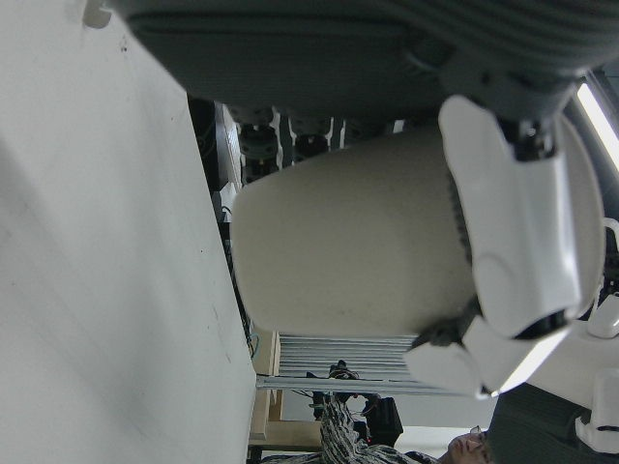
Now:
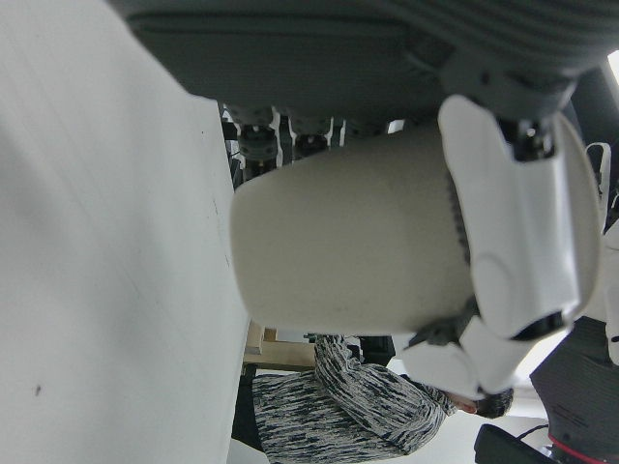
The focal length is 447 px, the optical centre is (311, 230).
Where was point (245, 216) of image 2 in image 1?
moved
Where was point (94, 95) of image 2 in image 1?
[101, 273]
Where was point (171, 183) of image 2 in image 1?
[172, 314]
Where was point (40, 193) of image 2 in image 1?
[52, 388]
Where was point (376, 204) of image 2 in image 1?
moved
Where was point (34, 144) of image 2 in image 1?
[47, 346]
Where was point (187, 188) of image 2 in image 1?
[187, 310]
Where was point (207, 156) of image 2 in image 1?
[206, 270]
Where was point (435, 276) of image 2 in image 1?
moved
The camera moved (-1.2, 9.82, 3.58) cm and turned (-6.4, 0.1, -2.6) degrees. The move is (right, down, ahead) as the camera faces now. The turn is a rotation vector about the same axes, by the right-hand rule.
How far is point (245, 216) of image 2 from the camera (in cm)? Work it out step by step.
Match in image 1: it moved, so can't triangulate
Depth ≈ 12.5 cm
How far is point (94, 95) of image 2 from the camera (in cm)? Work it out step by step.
Match in image 1: (101, 273)
Lens distortion: small
Corrected for the turn = (101, 273) rotated by (6.4, -0.1, 2.6) degrees = (100, 213)
Parallax in y = 213 - 95 = 118 px
Pixels from centre = 213 - 230 = -17 px
Depth = (focal length · move down - pixels from centre · move ahead) / parallax = (447 · 9.82 - (-17) · 3.58) / 118 = (4389.54 - (-60.86)) / 118 = 4450.4 / 118 = 37.7 cm
